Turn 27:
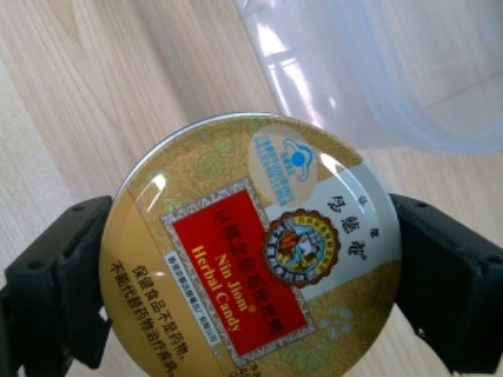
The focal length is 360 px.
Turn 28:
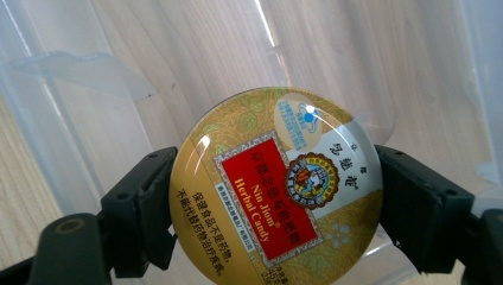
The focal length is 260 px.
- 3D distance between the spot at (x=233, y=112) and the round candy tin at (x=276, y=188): 0.026 m
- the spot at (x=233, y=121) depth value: 0.076 m
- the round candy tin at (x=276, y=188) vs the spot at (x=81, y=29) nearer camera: The round candy tin at (x=276, y=188)
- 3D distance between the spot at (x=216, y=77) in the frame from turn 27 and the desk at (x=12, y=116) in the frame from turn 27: 0.110 m
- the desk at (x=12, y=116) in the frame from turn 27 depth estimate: 0.176 m
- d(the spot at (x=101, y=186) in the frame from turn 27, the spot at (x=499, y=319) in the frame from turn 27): 0.175 m
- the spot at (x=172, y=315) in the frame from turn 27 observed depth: 0.077 m
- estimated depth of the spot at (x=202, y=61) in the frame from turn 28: 0.167 m
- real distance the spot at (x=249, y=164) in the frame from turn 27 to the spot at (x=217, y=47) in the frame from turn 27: 0.148 m
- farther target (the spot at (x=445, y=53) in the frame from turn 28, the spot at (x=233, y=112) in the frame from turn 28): The spot at (x=445, y=53) in the frame from turn 28
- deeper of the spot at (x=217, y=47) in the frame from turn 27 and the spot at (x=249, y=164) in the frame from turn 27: The spot at (x=217, y=47) in the frame from turn 27
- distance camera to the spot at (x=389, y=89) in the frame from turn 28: 0.195 m
